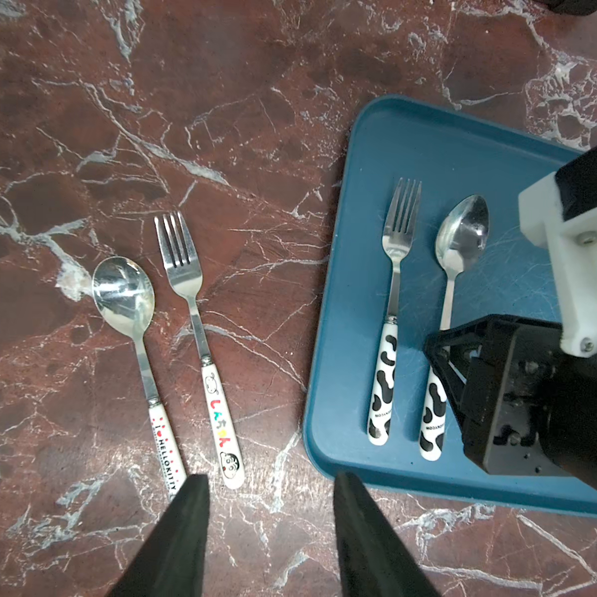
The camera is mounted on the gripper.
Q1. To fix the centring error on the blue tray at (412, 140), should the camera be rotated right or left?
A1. Right

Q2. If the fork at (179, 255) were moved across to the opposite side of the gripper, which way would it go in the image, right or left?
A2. Right

